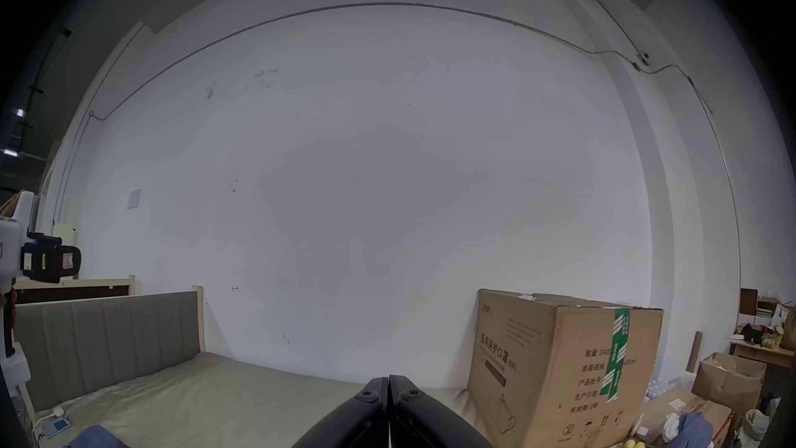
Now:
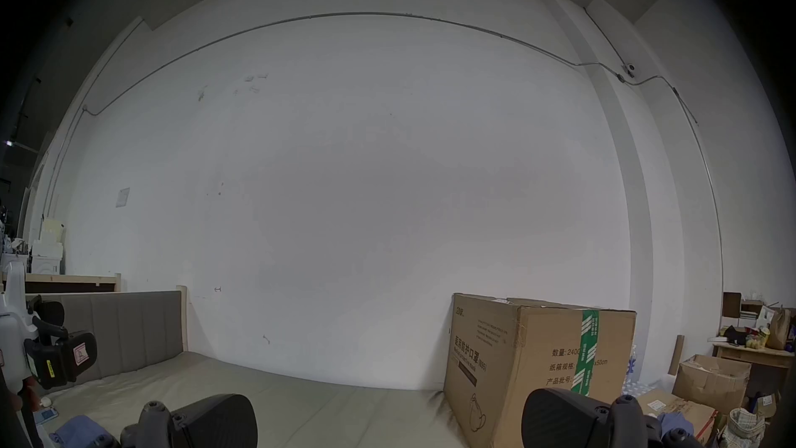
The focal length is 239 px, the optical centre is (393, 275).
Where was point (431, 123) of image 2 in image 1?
[451, 114]
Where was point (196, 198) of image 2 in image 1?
[210, 196]
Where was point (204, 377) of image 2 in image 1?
[222, 379]
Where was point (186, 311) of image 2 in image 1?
[203, 312]
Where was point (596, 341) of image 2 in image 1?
[626, 341]
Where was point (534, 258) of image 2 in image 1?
[559, 252]
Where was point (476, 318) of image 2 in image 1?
[505, 316]
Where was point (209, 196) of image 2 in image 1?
[223, 194]
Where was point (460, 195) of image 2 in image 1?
[484, 188]
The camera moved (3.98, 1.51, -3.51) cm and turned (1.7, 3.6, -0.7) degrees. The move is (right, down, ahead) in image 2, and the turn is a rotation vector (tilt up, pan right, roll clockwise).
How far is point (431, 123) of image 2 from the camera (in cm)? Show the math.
Match in image 1: (451, 114)
Lens distortion: too large to triangulate
Depth by eye ≈ 114.9 cm
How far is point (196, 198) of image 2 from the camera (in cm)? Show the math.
Match in image 1: (210, 196)
Lens distortion: too large to triangulate
Depth by eye ≈ 109.5 cm
